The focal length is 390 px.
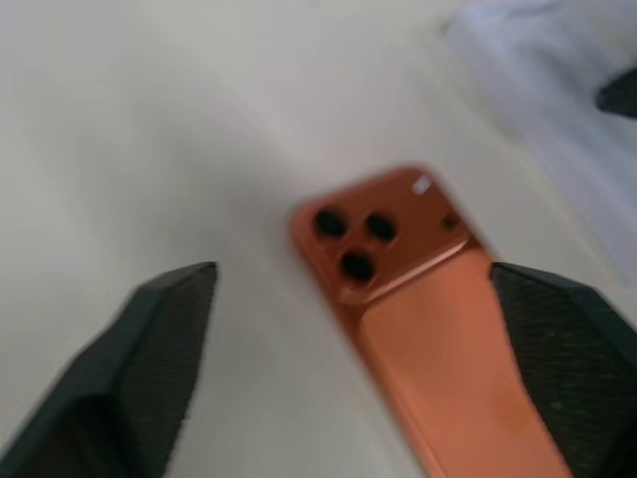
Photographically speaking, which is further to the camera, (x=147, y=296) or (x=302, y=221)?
(x=302, y=221)

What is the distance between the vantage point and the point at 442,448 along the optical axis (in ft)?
0.41

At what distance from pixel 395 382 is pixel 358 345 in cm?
1.7

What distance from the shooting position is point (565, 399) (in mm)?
71

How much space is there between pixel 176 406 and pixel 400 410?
0.08 metres

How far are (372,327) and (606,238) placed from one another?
6.27 inches

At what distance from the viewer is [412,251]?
6.16 inches

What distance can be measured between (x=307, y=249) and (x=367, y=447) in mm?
71

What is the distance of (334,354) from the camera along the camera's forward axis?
14.2 cm

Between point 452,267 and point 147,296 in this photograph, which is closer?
point 147,296

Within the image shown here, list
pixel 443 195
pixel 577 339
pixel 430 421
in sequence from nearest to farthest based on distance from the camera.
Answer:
1. pixel 577 339
2. pixel 430 421
3. pixel 443 195

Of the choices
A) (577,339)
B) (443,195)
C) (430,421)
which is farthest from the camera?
(443,195)

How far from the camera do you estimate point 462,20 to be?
256 millimetres

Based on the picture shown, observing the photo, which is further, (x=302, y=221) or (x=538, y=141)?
(x=538, y=141)

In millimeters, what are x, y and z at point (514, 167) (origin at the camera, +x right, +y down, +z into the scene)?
(108, -41, 216)

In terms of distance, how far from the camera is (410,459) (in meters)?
0.13

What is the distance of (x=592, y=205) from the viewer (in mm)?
218

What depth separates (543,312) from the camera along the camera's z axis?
0.257ft

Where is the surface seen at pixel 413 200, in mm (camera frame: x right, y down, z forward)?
(41, -17, 168)

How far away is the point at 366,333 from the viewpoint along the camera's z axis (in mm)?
136

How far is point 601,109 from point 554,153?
7.1 cm

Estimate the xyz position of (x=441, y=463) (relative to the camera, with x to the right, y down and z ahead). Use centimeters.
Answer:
(3.9, 7.0, 12.2)

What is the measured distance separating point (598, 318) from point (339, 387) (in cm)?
9.0
